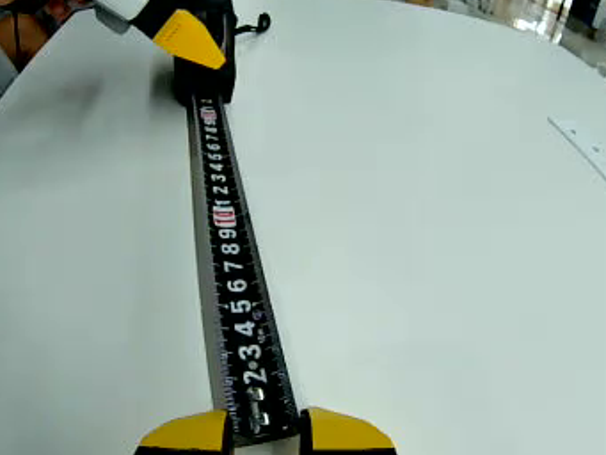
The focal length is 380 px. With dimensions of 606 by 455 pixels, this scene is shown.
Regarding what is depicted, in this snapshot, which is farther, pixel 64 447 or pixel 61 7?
pixel 61 7

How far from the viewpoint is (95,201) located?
180mm

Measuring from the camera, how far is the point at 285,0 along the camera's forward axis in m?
0.501

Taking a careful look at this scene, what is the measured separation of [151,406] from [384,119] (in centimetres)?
24.5

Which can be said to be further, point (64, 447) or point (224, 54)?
point (224, 54)

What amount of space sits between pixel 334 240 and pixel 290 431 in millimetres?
99

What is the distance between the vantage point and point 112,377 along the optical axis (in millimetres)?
122

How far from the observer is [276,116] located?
257 mm

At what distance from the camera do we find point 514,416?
0.131 metres

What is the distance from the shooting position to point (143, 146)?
0.217 m

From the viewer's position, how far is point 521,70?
0.467 meters

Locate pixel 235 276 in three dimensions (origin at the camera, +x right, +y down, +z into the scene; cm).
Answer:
(-2.7, 2.0, 15.1)

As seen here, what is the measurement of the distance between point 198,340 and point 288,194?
0.095m

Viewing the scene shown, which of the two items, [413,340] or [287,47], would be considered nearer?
[413,340]

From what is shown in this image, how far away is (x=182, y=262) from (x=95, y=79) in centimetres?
22.6

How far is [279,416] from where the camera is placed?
0.109 meters

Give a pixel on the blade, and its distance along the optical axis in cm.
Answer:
[223, 251], 15.9 cm

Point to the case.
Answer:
(208, 23)

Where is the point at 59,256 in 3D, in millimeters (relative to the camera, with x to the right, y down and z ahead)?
(-116, 14, 153)
